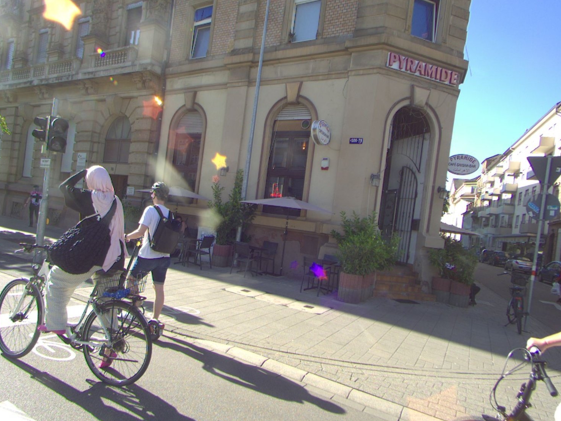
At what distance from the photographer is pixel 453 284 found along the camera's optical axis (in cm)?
1016

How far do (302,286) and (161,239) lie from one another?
18.6 feet

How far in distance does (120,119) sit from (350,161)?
10.4 m

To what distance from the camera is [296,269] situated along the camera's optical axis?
1076cm

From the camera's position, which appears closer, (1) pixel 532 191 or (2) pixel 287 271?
(2) pixel 287 271

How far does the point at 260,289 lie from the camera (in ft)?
27.5

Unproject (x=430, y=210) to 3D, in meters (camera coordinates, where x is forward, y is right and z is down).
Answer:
(10.69, 4.10, 0.01)

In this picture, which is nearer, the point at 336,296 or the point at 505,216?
the point at 336,296

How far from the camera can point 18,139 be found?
60.7 ft

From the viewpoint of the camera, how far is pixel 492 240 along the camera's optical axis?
200 feet

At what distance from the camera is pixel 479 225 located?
7498 cm

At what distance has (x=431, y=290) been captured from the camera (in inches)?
415

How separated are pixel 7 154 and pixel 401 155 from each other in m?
19.3

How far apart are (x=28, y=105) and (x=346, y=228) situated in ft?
56.6

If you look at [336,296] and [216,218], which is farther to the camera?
[216,218]

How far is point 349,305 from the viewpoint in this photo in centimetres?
808

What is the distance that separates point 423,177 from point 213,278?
6473mm

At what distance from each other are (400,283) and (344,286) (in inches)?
104

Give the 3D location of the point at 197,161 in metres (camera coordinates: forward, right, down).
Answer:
(15.15, -3.41, -1.92)

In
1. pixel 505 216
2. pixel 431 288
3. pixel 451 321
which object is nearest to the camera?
pixel 451 321

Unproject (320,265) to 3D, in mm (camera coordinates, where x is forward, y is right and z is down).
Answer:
(8462, 877, 1191)

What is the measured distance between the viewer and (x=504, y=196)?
57088 millimetres

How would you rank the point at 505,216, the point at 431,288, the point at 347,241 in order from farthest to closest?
1. the point at 505,216
2. the point at 431,288
3. the point at 347,241
